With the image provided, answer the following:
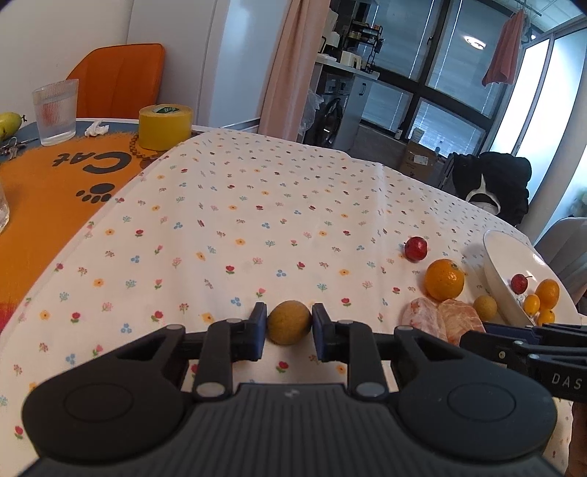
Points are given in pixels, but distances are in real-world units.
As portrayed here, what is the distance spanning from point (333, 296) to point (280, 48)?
41.98 inches

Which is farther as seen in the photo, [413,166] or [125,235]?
[413,166]

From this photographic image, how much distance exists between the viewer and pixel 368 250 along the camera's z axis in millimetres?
242

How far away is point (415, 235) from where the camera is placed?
302 millimetres

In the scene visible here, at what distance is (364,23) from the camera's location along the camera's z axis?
1961 mm

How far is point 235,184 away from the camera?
0.945ft

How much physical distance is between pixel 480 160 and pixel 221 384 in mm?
1364

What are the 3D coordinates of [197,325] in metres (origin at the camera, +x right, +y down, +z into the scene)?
(-0.052, 0.045, 0.142)

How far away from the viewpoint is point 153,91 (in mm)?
679

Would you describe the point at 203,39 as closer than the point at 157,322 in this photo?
No

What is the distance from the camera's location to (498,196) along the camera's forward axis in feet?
3.090

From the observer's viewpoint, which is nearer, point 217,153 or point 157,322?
point 157,322

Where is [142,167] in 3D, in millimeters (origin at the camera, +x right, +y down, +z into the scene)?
(-179, -94, 286)

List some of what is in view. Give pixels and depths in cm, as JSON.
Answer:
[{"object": "table", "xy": [257, 206], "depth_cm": 26.6}]

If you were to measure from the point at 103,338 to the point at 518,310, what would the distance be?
32.6 cm

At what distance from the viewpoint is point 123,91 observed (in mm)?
687

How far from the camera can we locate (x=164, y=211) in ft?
0.704

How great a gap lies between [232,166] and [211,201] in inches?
3.44
